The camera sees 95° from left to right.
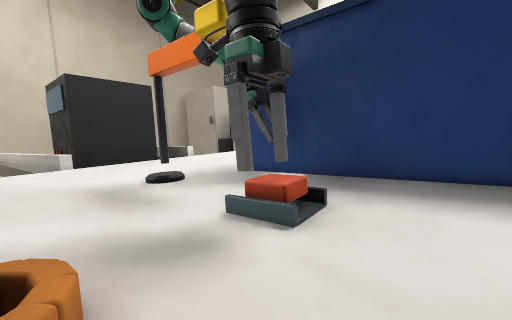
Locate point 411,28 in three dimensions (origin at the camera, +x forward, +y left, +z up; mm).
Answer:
(501, -330, 279)

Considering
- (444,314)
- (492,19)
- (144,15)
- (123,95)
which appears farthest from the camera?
(123,95)

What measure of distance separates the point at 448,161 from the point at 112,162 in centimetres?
155.7

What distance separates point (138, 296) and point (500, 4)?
690 millimetres

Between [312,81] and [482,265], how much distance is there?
54.3 cm

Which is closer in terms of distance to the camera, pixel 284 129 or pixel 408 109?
pixel 284 129

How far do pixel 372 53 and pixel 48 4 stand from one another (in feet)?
16.272

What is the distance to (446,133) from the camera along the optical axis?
1.588ft

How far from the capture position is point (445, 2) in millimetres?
464

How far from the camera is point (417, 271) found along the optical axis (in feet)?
0.626

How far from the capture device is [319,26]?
0.618 m

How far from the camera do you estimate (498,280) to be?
0.175m

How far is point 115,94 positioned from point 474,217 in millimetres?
1647

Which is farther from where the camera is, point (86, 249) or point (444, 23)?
point (444, 23)

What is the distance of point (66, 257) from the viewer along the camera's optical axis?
244 mm

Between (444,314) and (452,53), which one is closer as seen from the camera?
(444,314)

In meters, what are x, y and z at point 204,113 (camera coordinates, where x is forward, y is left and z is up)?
(4.927, 1.075, 0.970)

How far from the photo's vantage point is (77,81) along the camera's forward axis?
1.265 metres

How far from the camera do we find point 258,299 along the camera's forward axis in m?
0.167

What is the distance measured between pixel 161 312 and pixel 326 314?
0.357 ft

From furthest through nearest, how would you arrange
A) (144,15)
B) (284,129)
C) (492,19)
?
(144,15) > (492,19) > (284,129)

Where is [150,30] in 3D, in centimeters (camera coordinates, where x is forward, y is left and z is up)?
(478.6, 213.9, 262.5)

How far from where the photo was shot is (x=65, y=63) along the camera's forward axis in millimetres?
3712
